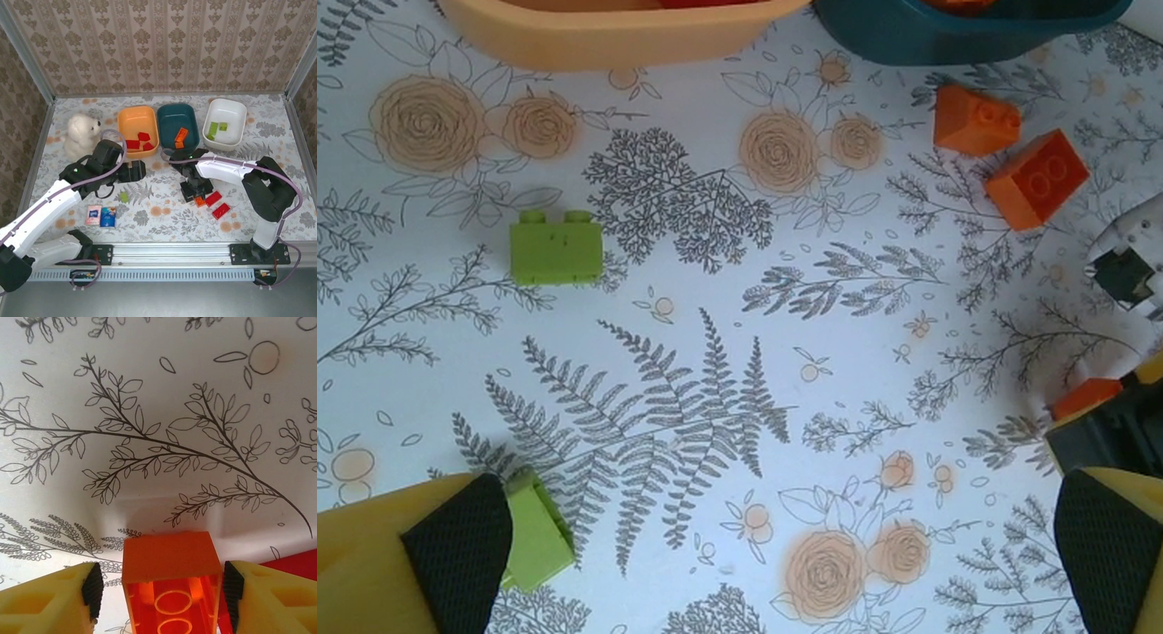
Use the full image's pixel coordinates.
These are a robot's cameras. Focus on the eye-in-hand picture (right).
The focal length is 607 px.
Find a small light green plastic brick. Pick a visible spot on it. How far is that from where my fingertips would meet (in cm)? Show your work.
Where the fingertips would meet: at (781, 499), depth ≈ 9.4 cm
Small light green plastic brick: at (535, 530), depth ≈ 20.4 cm
Ahead = object depth − fingertip depth = 20.4 − 9.4 = 11.0 cm
Right of the fingertips ≈ -8.1 cm
Down from the fingertips ≈ 5.1 cm
Total distance = √(ahead² + right² + down²) = √(11.0² + (-8.1)² + 5.1²) = 14.6 cm
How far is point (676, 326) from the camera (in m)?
0.26
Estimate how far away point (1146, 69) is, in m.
0.38
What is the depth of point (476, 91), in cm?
24.2
